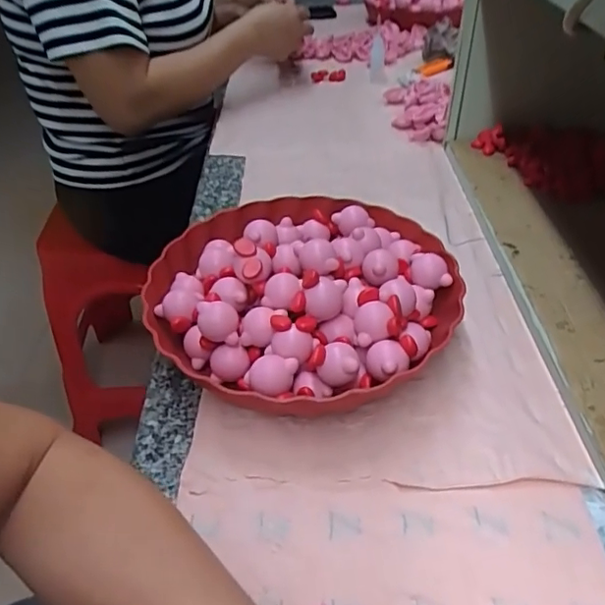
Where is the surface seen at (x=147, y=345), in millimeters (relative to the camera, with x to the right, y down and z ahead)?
(-445, 123, 1593)

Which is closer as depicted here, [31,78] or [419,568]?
[419,568]

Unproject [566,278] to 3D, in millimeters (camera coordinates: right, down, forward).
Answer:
(233, -21, 489)

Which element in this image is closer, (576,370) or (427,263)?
(576,370)

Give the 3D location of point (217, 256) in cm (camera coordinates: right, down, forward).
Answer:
(-7.0, -3.8, 45.9)

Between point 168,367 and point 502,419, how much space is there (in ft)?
0.834

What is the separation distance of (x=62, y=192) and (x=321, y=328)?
2.182 ft

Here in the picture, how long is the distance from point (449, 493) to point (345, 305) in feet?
0.473

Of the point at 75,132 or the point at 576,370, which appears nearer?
the point at 576,370

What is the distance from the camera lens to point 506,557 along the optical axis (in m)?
0.319

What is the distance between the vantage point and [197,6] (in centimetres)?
79.4

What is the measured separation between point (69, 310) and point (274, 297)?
818 millimetres

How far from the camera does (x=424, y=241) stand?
48.6cm

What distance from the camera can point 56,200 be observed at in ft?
3.020

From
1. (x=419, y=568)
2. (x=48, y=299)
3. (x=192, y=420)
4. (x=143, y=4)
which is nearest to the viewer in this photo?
(x=419, y=568)

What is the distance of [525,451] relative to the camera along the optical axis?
14.66 inches

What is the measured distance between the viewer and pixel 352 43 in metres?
1.097

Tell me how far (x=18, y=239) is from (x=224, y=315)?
2.563ft

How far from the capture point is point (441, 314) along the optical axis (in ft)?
1.458

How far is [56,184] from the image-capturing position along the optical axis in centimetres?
89.0

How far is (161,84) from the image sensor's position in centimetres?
75.3

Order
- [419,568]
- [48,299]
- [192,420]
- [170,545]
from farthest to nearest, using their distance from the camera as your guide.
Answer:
[48,299] → [192,420] → [419,568] → [170,545]

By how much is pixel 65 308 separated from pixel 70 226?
0.687 feet
